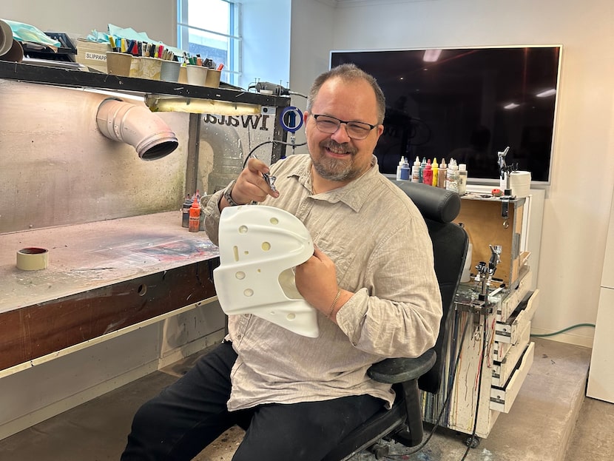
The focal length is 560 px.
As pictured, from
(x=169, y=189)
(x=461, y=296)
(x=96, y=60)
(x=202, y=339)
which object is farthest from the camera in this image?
(x=202, y=339)

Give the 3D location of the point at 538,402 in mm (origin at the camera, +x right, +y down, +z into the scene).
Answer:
(1125, 836, 2736)

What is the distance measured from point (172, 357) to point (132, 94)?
1515mm

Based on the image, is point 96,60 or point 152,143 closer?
point 96,60

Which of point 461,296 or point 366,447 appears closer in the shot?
point 366,447

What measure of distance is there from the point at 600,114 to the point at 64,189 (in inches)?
115

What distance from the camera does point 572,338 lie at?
3.56 meters

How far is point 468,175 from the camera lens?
142 inches

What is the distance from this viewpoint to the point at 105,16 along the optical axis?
2453 mm

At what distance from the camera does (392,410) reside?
1.50m

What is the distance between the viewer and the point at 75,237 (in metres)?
2.12

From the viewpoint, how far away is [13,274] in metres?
1.64

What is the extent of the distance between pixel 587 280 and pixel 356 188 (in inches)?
101

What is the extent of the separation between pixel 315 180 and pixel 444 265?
45cm

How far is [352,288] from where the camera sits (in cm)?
144

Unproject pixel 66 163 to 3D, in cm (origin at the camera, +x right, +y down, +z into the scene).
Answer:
(-96, -27, 225)

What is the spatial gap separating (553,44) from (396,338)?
275 centimetres

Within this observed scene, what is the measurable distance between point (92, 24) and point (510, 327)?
2.11 metres

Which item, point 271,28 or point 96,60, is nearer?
point 96,60

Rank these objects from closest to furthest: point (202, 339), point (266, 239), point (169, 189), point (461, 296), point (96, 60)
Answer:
point (266, 239) → point (96, 60) → point (461, 296) → point (169, 189) → point (202, 339)

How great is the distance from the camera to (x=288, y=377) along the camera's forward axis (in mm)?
1439

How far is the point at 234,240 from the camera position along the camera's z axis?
4.22 feet

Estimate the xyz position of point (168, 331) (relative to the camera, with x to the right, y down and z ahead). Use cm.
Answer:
(-72, 53, 294)
